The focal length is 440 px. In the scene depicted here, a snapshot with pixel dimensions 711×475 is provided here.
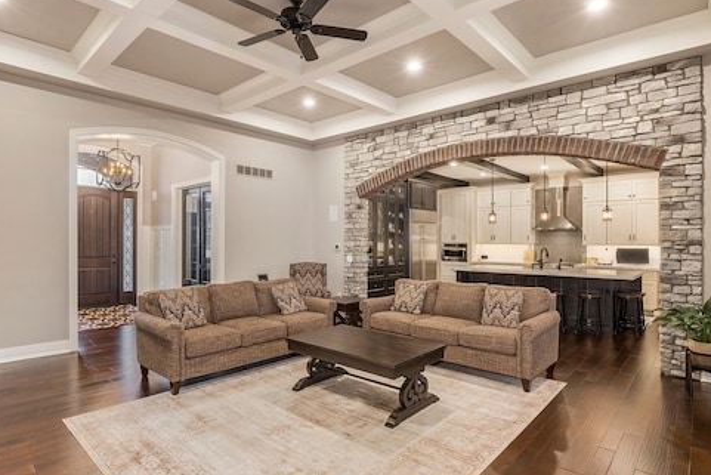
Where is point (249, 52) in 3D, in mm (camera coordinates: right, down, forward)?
(-1105, -1914, 4503)

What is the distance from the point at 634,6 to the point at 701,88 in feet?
3.74

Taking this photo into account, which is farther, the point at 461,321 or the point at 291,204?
the point at 291,204

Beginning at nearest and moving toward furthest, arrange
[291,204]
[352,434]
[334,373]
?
[352,434]
[334,373]
[291,204]

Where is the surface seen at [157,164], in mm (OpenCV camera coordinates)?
(-4110, -1505, 8985)

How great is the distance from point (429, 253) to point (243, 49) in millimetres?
6537

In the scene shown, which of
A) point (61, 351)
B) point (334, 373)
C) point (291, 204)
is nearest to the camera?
point (334, 373)

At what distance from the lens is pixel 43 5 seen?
3875mm

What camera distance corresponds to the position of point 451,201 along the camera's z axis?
1048 cm

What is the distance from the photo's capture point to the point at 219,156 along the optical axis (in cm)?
667

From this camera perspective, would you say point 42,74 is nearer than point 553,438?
No

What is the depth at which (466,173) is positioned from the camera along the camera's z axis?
9598mm

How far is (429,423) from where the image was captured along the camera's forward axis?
129 inches

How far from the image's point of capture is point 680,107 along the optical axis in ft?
14.5

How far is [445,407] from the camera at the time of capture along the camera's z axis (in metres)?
3.59

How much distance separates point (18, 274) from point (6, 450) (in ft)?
8.89

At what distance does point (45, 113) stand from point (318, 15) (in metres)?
3.45

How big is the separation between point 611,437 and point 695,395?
1435mm

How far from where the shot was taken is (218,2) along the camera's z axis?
383 cm

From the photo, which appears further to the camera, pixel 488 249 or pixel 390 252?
pixel 488 249

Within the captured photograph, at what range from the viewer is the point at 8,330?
479cm

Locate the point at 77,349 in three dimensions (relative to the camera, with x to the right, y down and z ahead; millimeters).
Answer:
(-3362, 1354, 5233)

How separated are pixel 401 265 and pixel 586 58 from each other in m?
5.03
